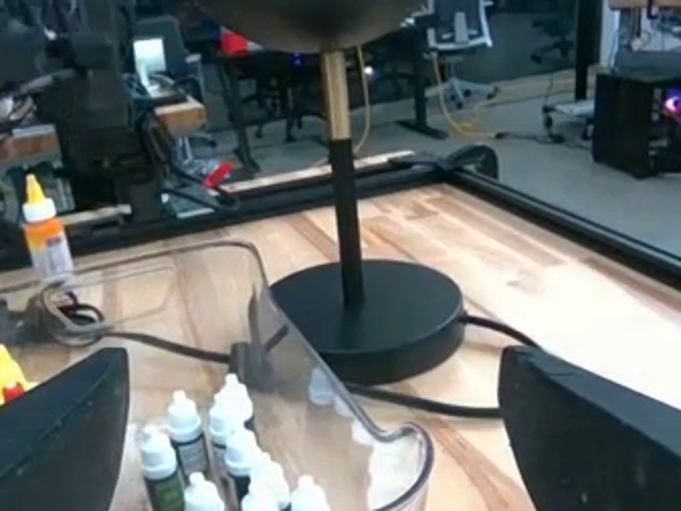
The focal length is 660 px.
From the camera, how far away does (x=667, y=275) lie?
529mm

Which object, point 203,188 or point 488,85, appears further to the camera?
point 488,85

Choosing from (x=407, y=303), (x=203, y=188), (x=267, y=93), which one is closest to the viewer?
(x=407, y=303)

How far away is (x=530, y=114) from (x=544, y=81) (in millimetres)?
266

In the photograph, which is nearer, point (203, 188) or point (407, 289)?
point (407, 289)

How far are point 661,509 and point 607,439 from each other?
0.011 metres

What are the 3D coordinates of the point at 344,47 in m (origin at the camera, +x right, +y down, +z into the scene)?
(0.001, -0.124, 0.399)

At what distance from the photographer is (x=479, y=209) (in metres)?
0.728

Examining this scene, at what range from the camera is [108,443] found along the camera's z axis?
8.9 centimetres

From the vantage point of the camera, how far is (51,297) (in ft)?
1.774

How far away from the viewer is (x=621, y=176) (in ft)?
11.611

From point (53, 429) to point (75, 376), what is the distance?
1.7 centimetres

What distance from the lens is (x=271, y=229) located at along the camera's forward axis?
2.391 ft

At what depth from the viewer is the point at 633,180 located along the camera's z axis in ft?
11.325

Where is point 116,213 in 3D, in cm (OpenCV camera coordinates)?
(-26.4, -5.0, 75.3)

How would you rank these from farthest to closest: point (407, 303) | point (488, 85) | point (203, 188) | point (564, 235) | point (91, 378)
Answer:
point (488, 85) → point (203, 188) → point (564, 235) → point (407, 303) → point (91, 378)

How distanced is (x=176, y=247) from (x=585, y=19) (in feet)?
12.692

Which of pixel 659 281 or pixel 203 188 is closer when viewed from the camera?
pixel 659 281

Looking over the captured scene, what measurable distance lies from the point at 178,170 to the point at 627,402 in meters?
0.713

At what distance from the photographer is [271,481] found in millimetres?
273

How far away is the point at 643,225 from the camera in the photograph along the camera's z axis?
2.904 meters

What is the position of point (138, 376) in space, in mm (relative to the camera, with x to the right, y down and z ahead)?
(-143, 86, 451)

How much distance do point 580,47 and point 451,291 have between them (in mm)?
4007
